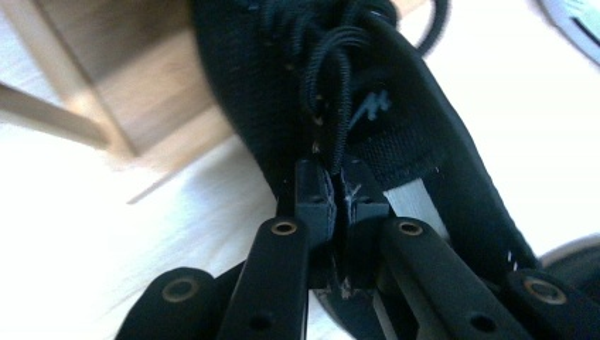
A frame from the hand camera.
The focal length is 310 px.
Q1. How far is the spot at pixel <36, 50> to the spot at pixel <452, 44>? I need it in centimeters. Round it.
A1. about 28 centimeters

Q2. What's the camera's distance to the spot at pixel <147, 47>? I need it in centimeters. Round it.
A2. about 20 centimeters

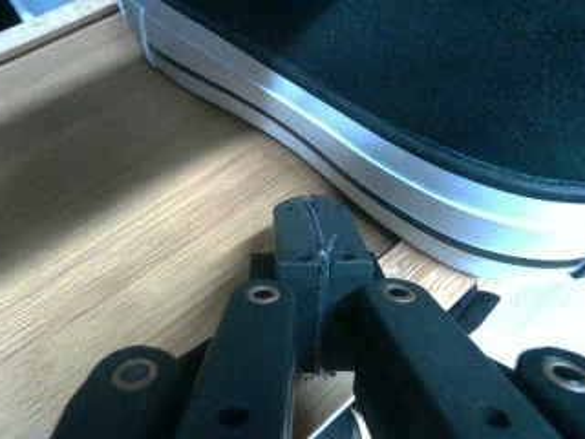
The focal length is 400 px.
Q3. How far is the spot at pixel <216, 21> to the spot at pixel <395, 282>? I need it in centimeters. Round it.
A3. about 10 centimeters

Q4. What's the camera's distance to the spot at pixel <514, 182>? I need it in centimeters. Round it.
A4. about 9 centimeters

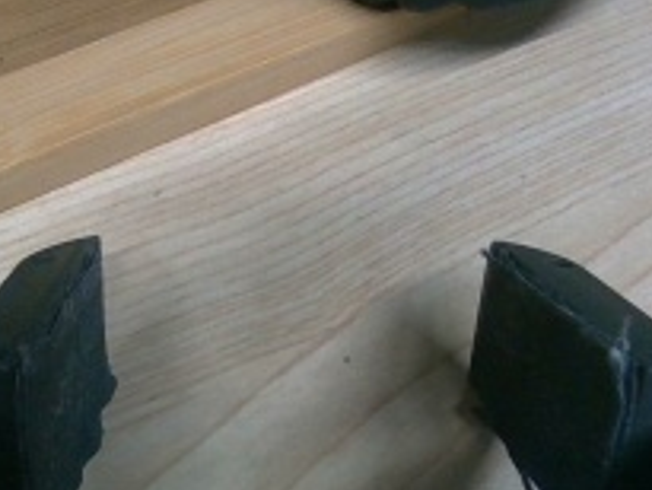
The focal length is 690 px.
Q5. How far is the spot at pixel <577, 173> to the spot at pixel <488, 354>? I need it in centimeters. Round it.
A5. about 6 centimeters

Q6. What's the camera's distance to the spot at pixel <488, 354>? I need it in centimeters. Round it.
A6. about 9 centimeters

